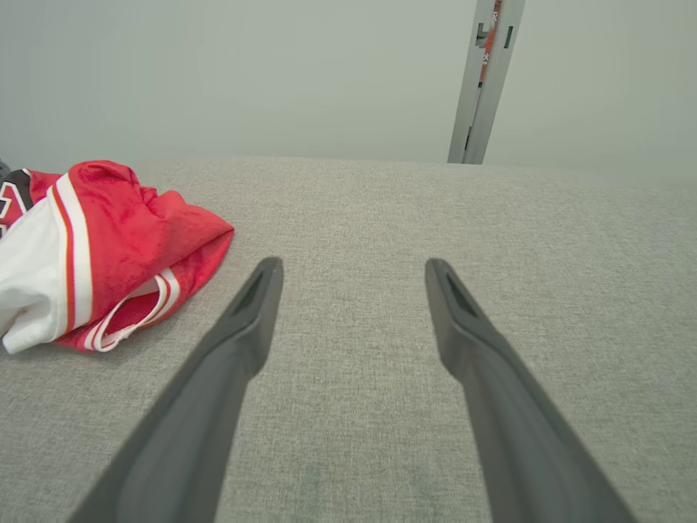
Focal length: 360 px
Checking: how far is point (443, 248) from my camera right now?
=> 28.0 cm
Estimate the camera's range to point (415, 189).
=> 36.2 cm
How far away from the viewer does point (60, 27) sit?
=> 56.6 cm
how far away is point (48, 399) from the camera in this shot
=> 18.1 cm
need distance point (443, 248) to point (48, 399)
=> 26.8 cm
